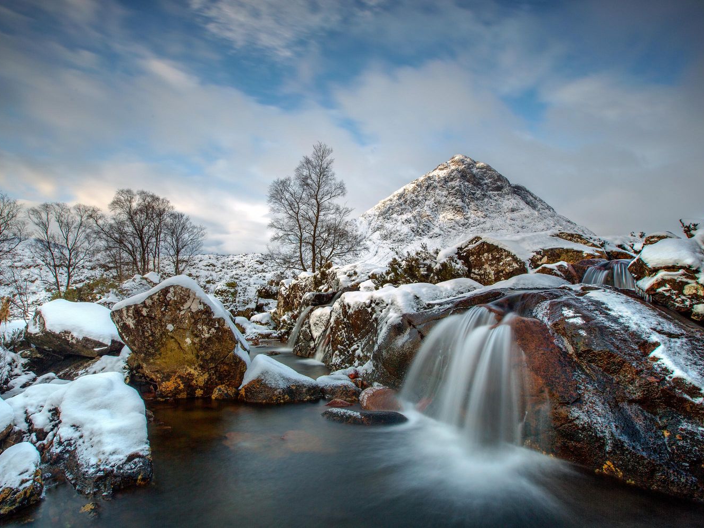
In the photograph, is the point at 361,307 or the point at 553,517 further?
the point at 361,307

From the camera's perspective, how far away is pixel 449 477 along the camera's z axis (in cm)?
367

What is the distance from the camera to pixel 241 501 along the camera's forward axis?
305 centimetres

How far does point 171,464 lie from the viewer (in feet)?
11.8

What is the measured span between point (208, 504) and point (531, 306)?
509 cm

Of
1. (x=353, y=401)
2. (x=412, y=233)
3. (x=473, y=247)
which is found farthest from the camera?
(x=412, y=233)

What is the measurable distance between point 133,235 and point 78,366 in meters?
24.4

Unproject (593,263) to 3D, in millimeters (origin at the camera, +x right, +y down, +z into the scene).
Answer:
(6269, -21, 8182)

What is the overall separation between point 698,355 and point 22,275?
39.8m

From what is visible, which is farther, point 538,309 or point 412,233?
point 412,233

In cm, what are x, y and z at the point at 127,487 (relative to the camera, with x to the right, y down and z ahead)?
(-228, 227, 296)

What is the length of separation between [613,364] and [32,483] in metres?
6.19

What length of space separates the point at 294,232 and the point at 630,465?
18.9m

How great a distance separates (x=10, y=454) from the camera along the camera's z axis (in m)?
2.68

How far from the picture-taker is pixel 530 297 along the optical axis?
5.24m

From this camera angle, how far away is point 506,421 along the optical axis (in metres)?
4.28

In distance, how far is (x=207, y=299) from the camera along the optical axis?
612 cm

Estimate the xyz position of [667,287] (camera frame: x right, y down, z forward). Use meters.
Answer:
(4.43, 0.33, 4.48)

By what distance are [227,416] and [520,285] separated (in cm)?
614

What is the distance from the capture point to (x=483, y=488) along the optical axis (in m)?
3.42

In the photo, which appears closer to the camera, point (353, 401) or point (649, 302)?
point (649, 302)

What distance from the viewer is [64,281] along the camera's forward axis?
86.7 feet

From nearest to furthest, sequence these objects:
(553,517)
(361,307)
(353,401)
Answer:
1. (553,517)
2. (353,401)
3. (361,307)
